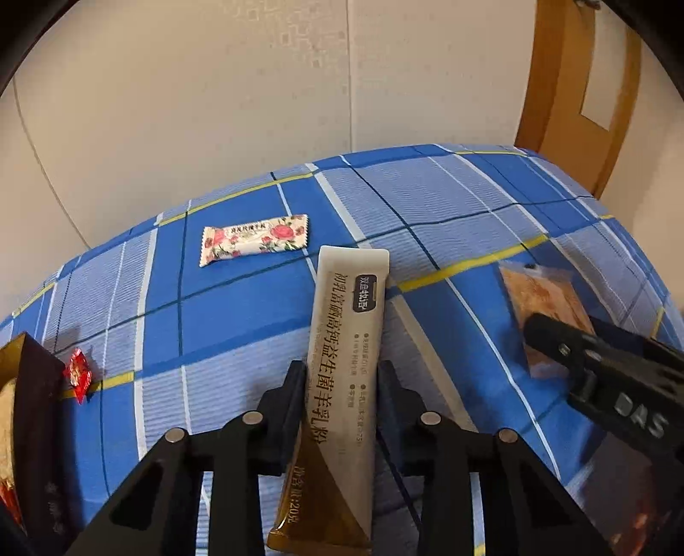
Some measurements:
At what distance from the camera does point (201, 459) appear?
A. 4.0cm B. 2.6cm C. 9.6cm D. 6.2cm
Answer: D
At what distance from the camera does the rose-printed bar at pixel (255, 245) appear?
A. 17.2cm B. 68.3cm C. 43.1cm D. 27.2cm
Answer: A
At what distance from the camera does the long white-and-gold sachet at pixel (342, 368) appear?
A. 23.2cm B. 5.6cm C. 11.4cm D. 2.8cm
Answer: C
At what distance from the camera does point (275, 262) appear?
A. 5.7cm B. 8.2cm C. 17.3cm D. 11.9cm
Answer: C
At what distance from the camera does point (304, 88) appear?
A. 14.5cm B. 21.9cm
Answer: B
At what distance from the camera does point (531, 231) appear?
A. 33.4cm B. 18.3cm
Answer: B
